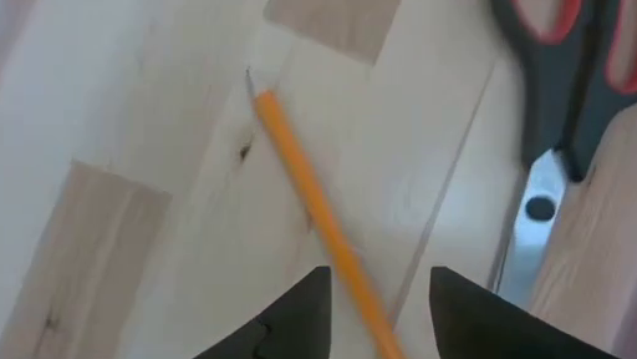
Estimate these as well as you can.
(1) Gripper needs to face the nearby red-and-black scissors at [572, 77]. What's the shift across and up/down?
[A] right: 7.6 centimetres; up: 5.0 centimetres [B] left: 7.6 centimetres; down: 5.0 centimetres [C] left: 7.6 centimetres; up: 5.0 centimetres [D] right: 7.6 centimetres; down: 5.0 centimetres
Solution: A
(2) how far is the thin orange pencil at [336, 254] away from the gripper tips
[A] 7.8 centimetres [B] 4.3 centimetres
Solution: B
